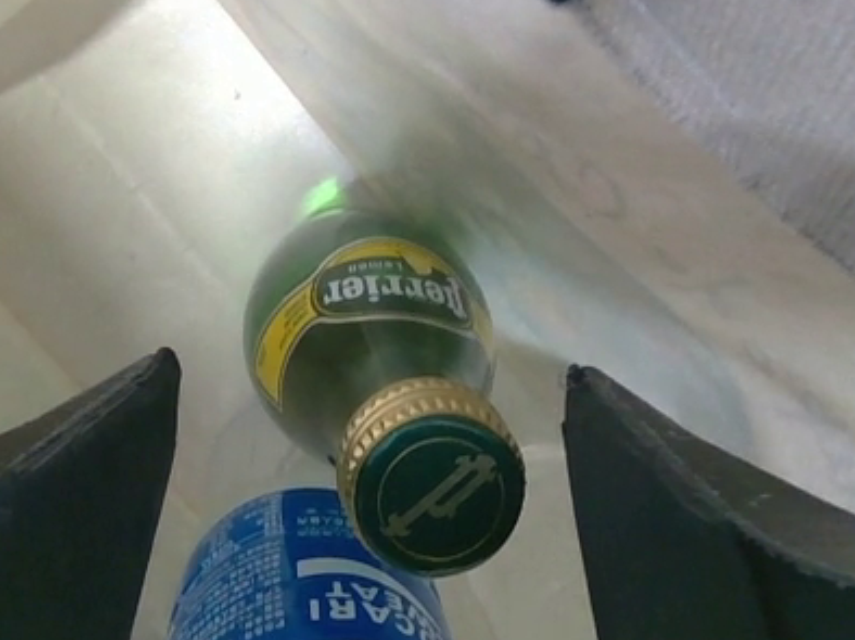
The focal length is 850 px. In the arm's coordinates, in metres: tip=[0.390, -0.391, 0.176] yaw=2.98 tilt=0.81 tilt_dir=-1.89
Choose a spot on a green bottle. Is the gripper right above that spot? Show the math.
Green bottle: pixel (369, 326)
Spot straight below the gripper: (369, 379)
Gap right in the image ≈ 0.003 m
Gap up in the image ≈ 0.007 m
Image right, in the arm's axes = (cos(yaw), sin(yaw)) = (cos(2.98), sin(2.98)) = (-0.987, 0.161)
Image up, in the arm's axes = (-sin(yaw), cos(yaw)) = (-0.161, -0.987)
Move = gap right · image right + gap up · image up = 0.003 · (-0.987, 0.161) + 0.007 · (-0.161, -0.987) = (-0.004, -0.006) m
Goal = tip + move = (0.390, -0.391) + (-0.004, -0.006) = (0.386, -0.397) m
Length of the move = √((-0.004)² + (-0.006)²) = 0.007 m
Lined up (within 0.02 m)? 0.007 < 0.02, so yes
